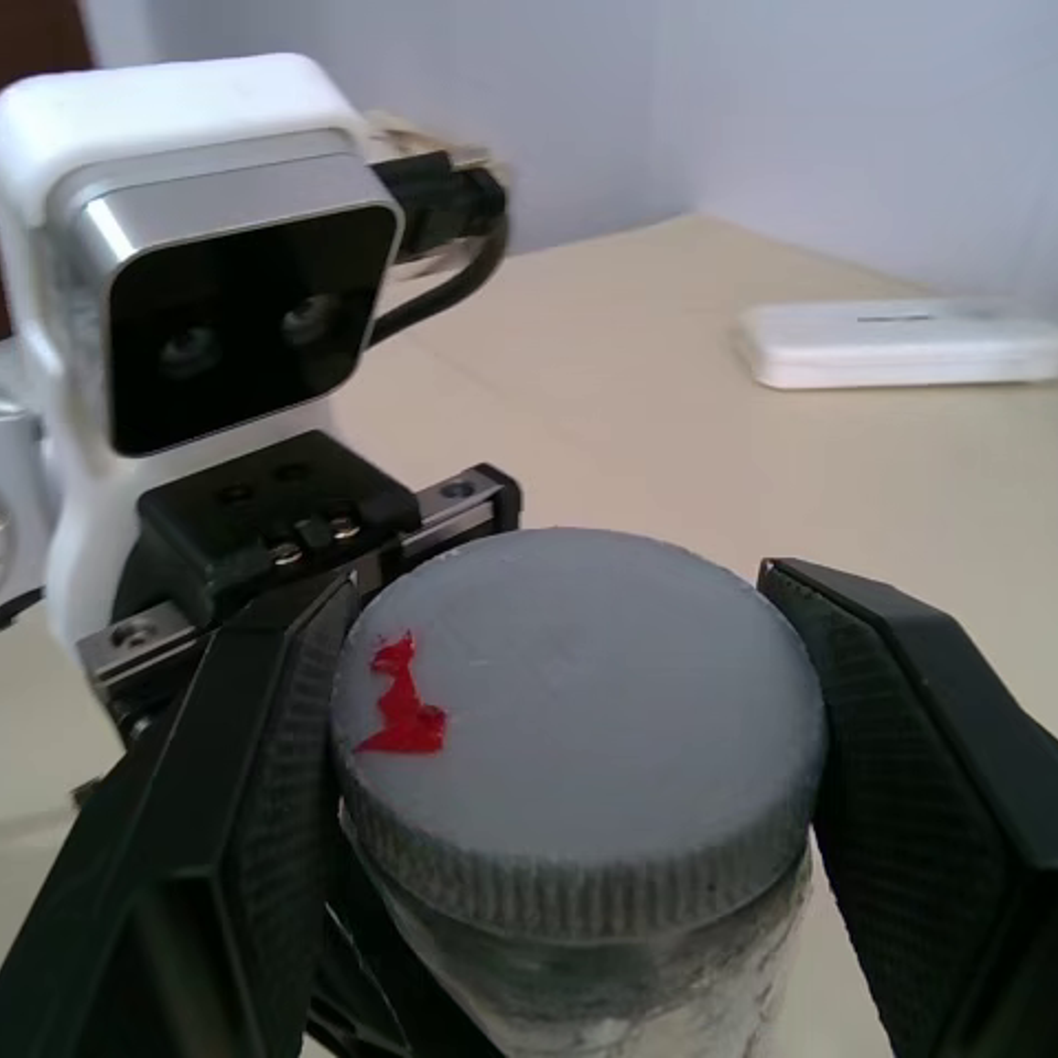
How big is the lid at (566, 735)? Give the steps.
Real size: about 4.4 cm
Endpoints: (336, 735), (825, 735)
Size in pixels = 825 - 336 = 489 px
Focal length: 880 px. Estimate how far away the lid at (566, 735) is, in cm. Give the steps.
Distance = focal length * real size / size in pixels = 880 * 4.4 / 489 = 7.9 cm
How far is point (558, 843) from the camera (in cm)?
7.0
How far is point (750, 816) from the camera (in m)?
0.072
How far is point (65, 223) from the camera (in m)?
0.101
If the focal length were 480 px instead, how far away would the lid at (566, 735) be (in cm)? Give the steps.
Distance = focal length * real size / size in pixels = 480 * 4.4 / 489 = 4.3 cm
